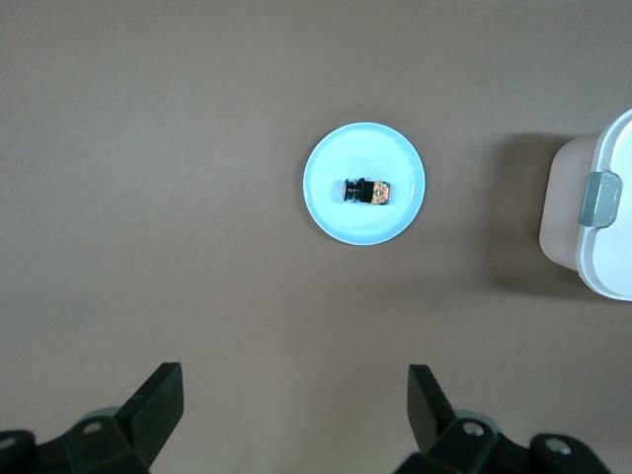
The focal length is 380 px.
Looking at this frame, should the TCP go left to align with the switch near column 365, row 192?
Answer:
No
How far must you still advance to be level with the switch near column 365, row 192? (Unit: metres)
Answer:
0.419 m
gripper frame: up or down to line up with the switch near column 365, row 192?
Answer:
Up
